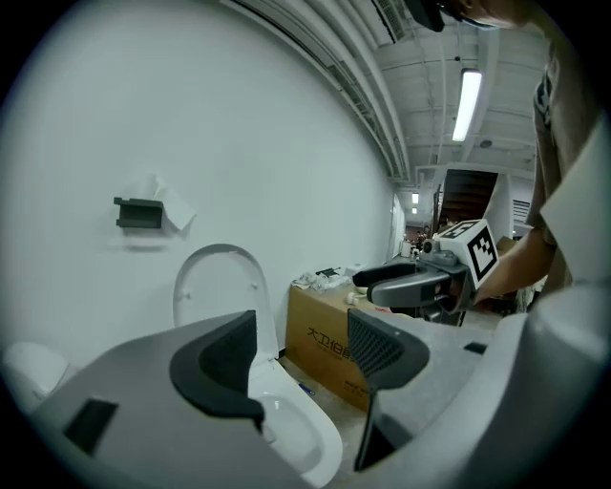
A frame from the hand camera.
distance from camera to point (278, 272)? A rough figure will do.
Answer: 913 mm
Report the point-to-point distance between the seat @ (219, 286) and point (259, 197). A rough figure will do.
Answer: 499 mm
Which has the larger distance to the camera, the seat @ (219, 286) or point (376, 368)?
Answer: the seat @ (219, 286)
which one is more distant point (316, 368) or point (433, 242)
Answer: point (316, 368)
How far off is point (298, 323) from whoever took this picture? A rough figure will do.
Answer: 930 mm
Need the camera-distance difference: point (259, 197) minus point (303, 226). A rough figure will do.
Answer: -290 mm
